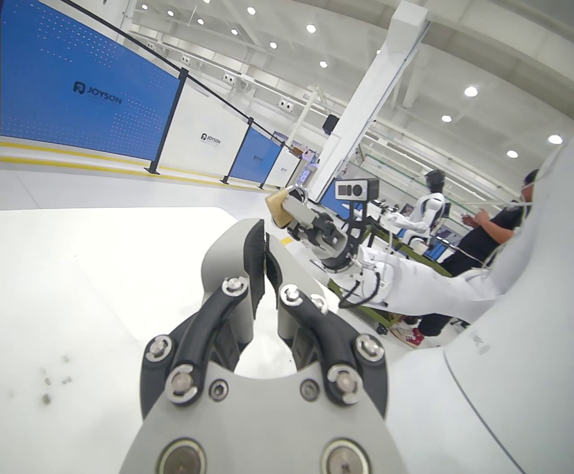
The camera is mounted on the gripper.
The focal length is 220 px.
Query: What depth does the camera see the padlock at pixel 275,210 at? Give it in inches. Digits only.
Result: 11
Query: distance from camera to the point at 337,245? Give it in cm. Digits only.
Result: 32
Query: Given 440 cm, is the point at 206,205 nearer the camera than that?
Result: yep
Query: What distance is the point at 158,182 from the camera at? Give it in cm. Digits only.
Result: 232
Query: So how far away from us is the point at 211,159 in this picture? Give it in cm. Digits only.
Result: 329
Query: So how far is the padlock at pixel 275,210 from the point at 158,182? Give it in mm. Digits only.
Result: 2454
